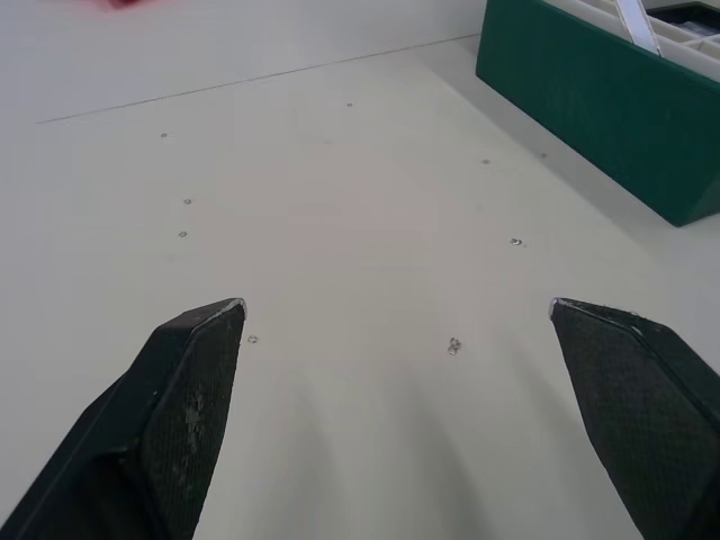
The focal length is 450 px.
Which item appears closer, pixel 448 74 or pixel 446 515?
pixel 446 515

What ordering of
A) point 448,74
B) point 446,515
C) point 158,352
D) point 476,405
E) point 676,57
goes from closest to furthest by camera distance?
point 158,352, point 446,515, point 476,405, point 676,57, point 448,74

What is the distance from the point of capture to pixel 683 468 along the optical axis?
6.1 cm

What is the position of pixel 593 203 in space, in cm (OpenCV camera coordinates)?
(11.0, -3.1, 20.7)

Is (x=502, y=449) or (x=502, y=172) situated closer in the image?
(x=502, y=449)

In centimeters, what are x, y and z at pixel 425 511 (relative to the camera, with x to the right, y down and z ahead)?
(1.8, 6.6, 11.9)

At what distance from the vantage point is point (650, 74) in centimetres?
18.7

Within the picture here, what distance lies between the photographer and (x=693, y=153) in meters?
0.18

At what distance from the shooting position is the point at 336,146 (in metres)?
0.24

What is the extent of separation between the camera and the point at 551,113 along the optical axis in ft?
0.80

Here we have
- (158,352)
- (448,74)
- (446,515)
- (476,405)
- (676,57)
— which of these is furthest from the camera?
(448,74)

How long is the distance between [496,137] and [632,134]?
6.8cm

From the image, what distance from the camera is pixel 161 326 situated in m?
0.08

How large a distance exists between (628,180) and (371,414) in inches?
6.68

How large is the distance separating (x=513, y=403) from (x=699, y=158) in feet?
0.43

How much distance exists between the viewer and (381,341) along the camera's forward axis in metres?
0.16

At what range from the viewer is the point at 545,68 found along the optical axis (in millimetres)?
240

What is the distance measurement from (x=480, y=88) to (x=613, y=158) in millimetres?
106

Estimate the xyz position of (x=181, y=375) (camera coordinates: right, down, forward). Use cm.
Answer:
(-2.7, 1.6, 6.6)

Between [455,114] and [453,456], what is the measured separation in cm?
20.4

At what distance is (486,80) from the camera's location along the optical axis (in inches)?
11.30

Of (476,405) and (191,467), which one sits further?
(476,405)

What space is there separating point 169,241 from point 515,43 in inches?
8.58
